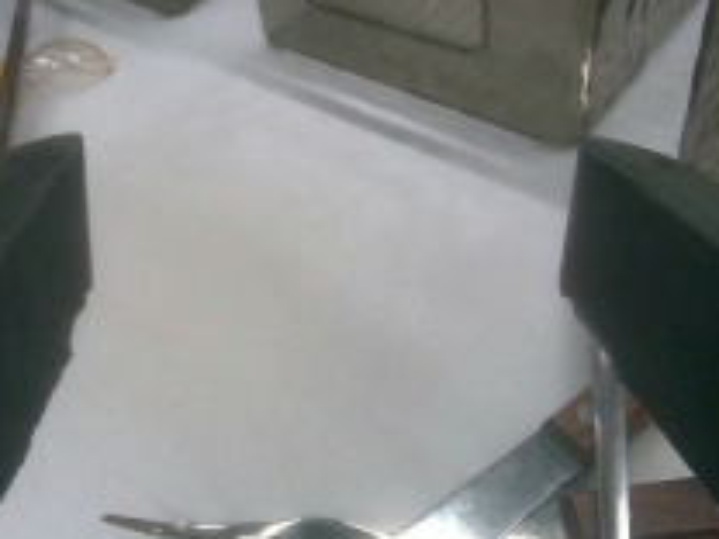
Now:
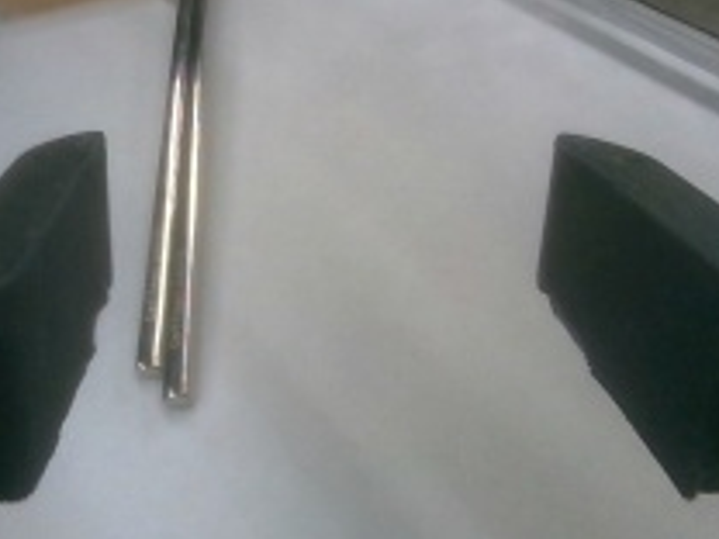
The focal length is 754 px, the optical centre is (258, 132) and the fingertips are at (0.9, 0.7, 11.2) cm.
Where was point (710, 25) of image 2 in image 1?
[394, 80]
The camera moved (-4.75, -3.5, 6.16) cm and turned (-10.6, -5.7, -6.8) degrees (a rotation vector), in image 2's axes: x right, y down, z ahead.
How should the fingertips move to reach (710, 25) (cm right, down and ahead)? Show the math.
Match in image 1: (394, 80)
Lens distortion: small
Without the rotation = (394, 80) rotated by (10.6, 5.7, 6.8) degrees = (492, -44)
Parallax in x = 492 - 710 = -218 px
Pixels from centre = 492 - 258 = 234 px
Depth = (focal length × move right - pixels from centre × move ahead) / parallax = (754 × (-4.75) - 234 × 6.16) / (-218) = (-3581.5 - 1441.44) / (-218) = -5022.94 / (-218) = 23.0 cm
Right of the camera = (x - centre x) × depth / focal length = (710 - 258) × 23.0 / 754 = 13.8 cm
Down from the camera = (y - centre y) × depth / focal length = (25 - 132) × 23.0 / 754 = -3.3 cm
Offset = (right, down, depth) - fingertips = (13.8, -3.3, 23.0) - (0.9, 0.7, 11.2) = (12.9, -4.0, 11.8) cm
Between the fingers? no
